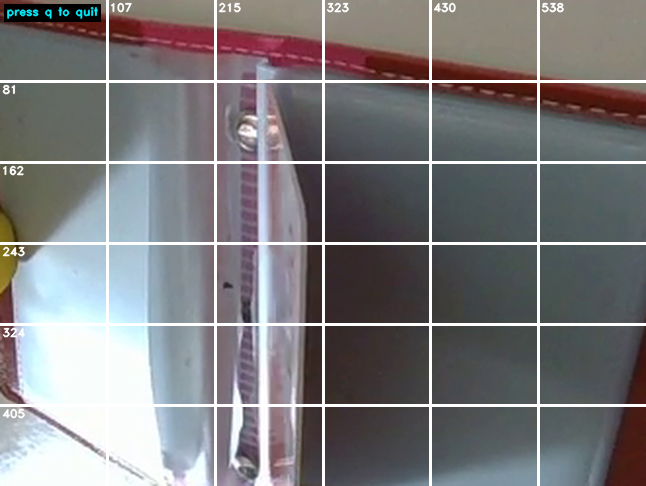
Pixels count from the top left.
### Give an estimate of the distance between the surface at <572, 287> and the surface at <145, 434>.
about 11 cm

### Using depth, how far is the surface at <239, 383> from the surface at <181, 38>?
about 7 cm

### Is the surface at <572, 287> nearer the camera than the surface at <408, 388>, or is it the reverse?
the surface at <572, 287>

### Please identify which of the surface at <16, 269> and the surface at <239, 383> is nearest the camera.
the surface at <239, 383>

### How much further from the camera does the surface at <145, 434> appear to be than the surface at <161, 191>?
about 3 cm

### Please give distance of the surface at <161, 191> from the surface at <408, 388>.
about 6 cm

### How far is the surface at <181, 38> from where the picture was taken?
about 13 cm

